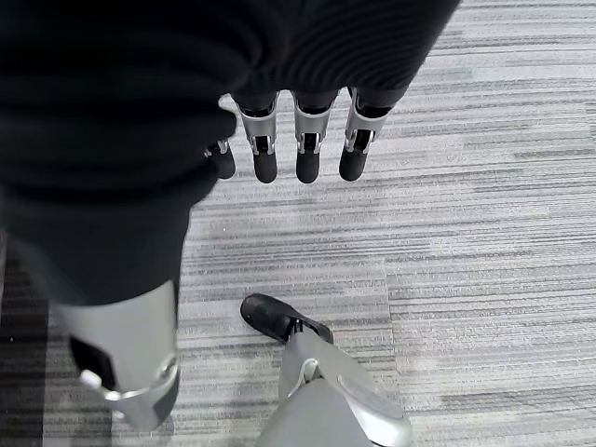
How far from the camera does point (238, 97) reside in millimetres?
98

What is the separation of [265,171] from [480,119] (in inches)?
24.13

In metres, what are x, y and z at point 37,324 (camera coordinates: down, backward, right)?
(0.174, -0.591, -0.491)

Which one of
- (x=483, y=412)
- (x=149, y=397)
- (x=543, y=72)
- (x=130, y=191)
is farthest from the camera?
(x=543, y=72)

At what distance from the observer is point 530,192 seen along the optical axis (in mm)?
574

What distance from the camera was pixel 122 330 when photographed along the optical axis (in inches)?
2.64

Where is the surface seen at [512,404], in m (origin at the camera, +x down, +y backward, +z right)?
(0.298, -0.522, 0.410)

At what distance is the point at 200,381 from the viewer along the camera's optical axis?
21.97 inches

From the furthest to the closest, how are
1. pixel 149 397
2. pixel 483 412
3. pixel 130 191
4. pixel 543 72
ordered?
pixel 543 72
pixel 483 412
pixel 149 397
pixel 130 191

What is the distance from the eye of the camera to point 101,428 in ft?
1.825

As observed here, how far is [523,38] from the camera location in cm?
62.2

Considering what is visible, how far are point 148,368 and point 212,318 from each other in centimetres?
51.7

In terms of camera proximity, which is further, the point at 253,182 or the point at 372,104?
the point at 253,182

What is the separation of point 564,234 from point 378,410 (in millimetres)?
583

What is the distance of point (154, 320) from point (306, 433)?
16.3cm

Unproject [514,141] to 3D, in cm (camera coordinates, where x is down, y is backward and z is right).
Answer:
(-19.4, -59.0, 46.5)

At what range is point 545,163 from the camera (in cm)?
58.1

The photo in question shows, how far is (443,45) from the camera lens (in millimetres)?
630

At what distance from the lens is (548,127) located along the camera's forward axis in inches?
23.26

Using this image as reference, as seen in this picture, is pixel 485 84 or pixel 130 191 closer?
pixel 130 191

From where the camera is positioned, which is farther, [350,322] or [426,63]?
[426,63]

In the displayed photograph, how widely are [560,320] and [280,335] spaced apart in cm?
51.3

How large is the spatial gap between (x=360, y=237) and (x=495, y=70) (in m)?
0.457
